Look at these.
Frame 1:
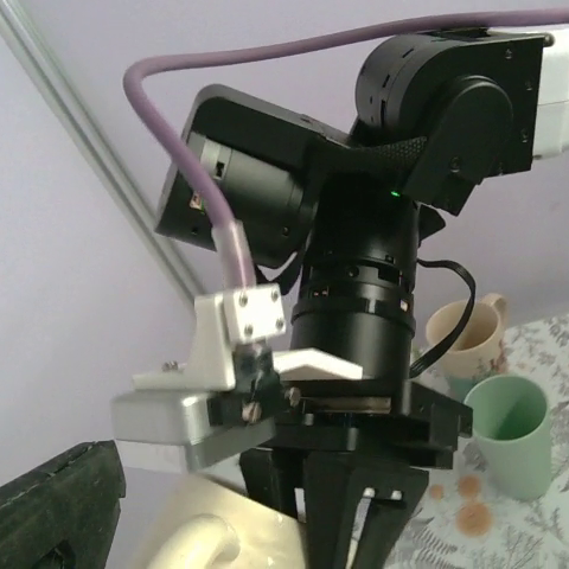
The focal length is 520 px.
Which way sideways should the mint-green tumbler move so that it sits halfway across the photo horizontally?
Left

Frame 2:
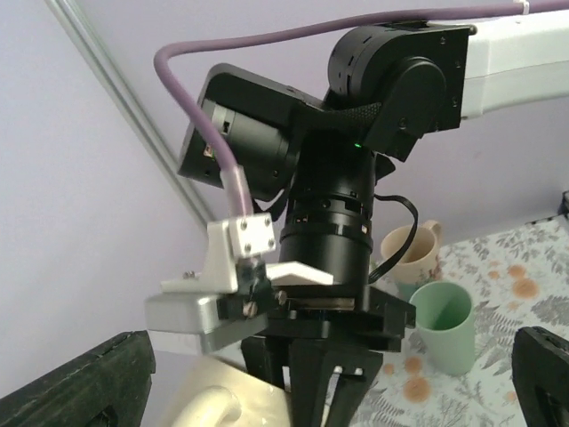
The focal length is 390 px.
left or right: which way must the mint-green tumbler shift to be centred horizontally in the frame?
Left

